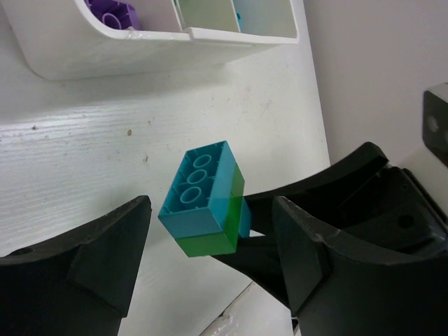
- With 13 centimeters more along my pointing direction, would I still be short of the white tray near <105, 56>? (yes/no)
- no
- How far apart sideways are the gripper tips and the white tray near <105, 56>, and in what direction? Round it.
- left 6 centimeters
